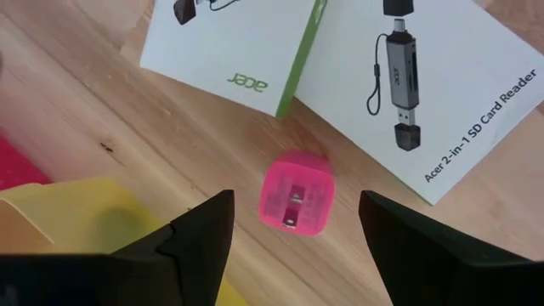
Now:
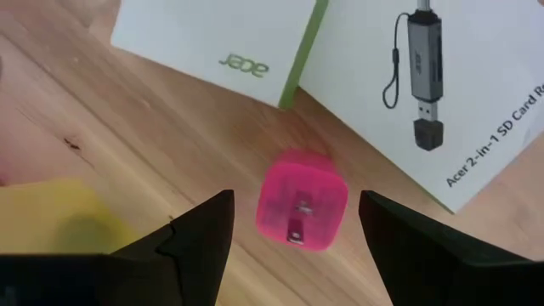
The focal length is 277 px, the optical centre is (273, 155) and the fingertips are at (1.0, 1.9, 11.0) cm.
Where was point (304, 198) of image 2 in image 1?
[298, 191]
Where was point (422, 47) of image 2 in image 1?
[400, 62]
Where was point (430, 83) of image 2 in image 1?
[407, 93]
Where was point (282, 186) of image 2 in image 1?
[280, 181]
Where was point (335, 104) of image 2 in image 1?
[326, 112]
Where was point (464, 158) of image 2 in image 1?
[439, 157]
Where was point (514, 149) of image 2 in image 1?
[484, 148]
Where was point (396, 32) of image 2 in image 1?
[376, 50]
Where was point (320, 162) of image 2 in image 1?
[313, 162]
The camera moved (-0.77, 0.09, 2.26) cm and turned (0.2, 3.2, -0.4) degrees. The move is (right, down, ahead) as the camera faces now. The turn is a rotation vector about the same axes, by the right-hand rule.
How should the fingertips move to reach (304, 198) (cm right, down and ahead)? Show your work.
In image 1: (298, 191)
Lens distortion: small
With the camera's turn undone = (298, 191) rotated by (-0.2, -3.2, 0.4) degrees = (282, 192)
Parallax in x = 282 - 304 = -22 px
Pixels from centre = 282 - 273 = 9 px
Depth = (focal length * move right - pixels from centre * move ahead) / parallax = (277 * (-0.77) - 9 * 2.26) / (-22) = (-213.29 - 20.34) / (-22) = -233.63 / (-22) = 10.6 cm
Right of the camera = (x - centre x) * depth / focal length = (304 - 273) * 10.6 / 277 = 1.2 cm
Down from the camera = (y - centre y) * depth / focal length = (198 - 155) * 10.6 / 277 = 1.6 cm
From the fingertips = (right, down, depth) - fingertips = (1.2, 1.6, 10.6) - (1.0, 1.9, 11.0) = (0.2, -0.3, -0.4) cm
Would closing now pinch that exact spot? yes
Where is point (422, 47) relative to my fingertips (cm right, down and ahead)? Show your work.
In image 1: (400, 62)
Lens distortion: small
With the camera's turn undone = (400, 62) rotated by (-0.2, -3.2, 0.4) degrees = (382, 66)
Parallax in x = 382 - 422 = -40 px
Pixels from centre = 382 - 273 = 109 px
Depth = (focal length * move right - pixels from centre * move ahead) / parallax = (277 * (-0.77) - 109 * 2.26) / (-40) = (-213.29 - 246.34) / (-40) = -459.63 / (-40) = 11.5 cm
Right of the camera ~ 6.3 cm
Down from the camera ~ -4.6 cm
From the fingertips = (right, down, depth) - fingertips = (6.3, -4.6, 11.5) - (1.0, 1.9, 11.0) = (5.3, -6.5, 0.5) cm
Would closing now pinch that exact spot? no
